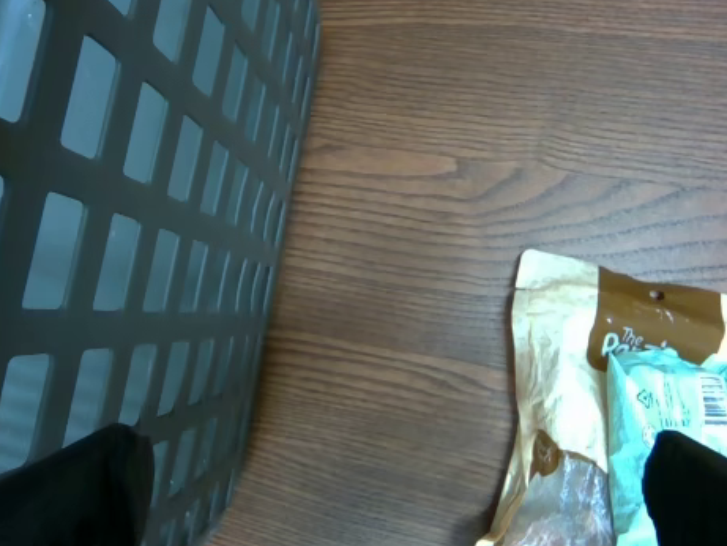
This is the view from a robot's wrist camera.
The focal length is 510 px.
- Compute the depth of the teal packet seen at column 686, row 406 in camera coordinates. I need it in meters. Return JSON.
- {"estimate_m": 0.238}
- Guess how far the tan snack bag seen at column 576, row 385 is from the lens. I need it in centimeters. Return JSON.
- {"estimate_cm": 25.5}
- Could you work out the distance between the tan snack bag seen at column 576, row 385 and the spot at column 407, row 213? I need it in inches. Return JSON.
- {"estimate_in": 5.5}
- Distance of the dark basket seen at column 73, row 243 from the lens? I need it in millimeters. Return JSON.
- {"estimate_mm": 120}
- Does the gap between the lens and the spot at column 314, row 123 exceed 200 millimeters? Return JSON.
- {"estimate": true}
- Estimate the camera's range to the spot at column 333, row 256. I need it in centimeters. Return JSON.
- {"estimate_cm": 32.4}
